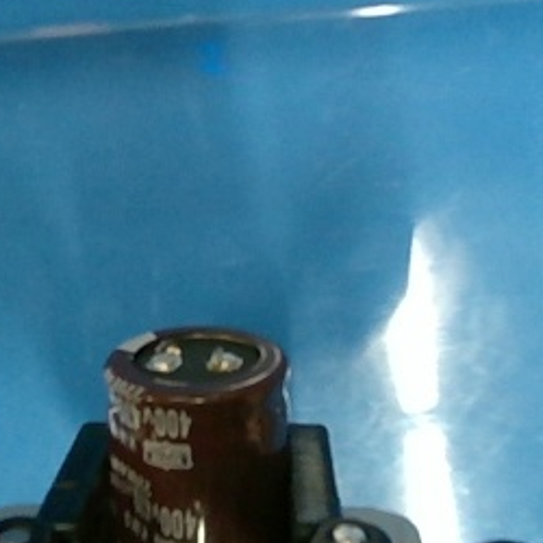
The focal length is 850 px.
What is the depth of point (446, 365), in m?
0.176
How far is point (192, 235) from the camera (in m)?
0.170
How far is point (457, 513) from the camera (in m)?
0.182
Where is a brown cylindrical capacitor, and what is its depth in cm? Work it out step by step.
Pixel: (196, 415)
Edge pixels: (113, 515), (286, 510)
Apparent span = sqrt((286 - 113)**2 + (515 - 510)**2) = 173 px
Physical span ~ 2.8 cm
Depth = focal length * physical span / apparent span = 850 * 2.8 / 173 = 13.8 cm
